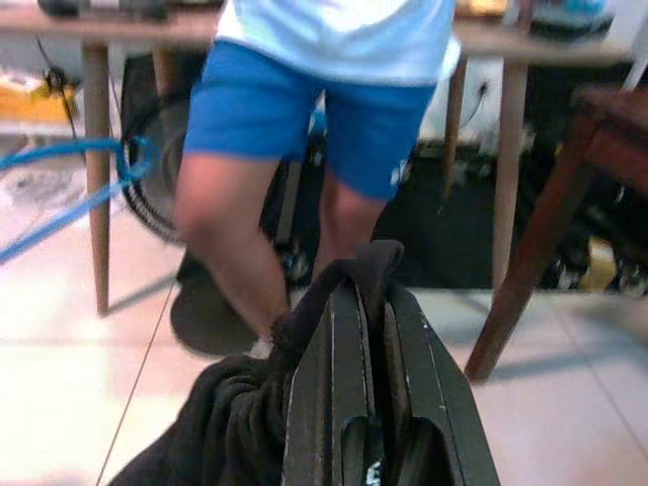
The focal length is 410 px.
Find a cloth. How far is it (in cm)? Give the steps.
Position in the image: (253, 103)
Endpoints: (192, 93), (413, 144)
Apparent size = √((413 − 192)² + (144 − 93)²) = 227 px
True size ≈ 33.2 cm
Distance = focal length × true size / apparent size = 410 × 33.2 / 227 = 60.0 cm
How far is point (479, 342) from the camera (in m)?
0.89
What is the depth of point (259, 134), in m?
0.56
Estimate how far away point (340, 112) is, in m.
0.61
